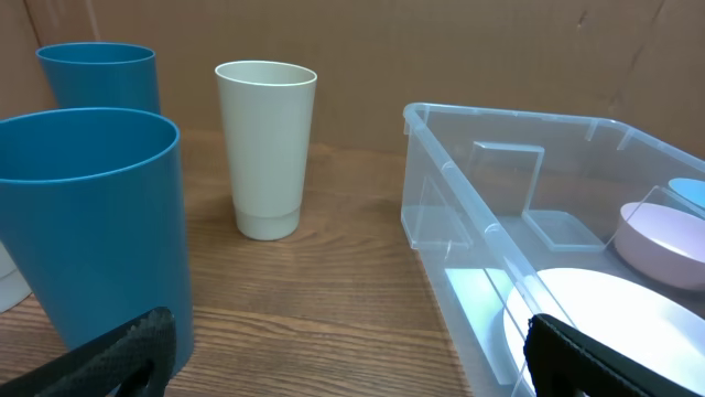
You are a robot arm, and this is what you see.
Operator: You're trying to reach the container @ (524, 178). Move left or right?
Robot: right
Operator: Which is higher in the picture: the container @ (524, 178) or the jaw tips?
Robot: the container @ (524, 178)
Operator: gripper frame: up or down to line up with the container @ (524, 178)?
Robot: down
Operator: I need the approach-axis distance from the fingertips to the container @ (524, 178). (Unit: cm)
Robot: 33.7cm
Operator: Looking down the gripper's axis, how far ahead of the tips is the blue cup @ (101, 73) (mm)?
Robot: 235mm
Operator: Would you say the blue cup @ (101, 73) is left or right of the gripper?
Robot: left
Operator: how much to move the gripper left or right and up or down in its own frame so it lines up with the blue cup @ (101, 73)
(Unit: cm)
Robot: 20.6cm left, 3.7cm up
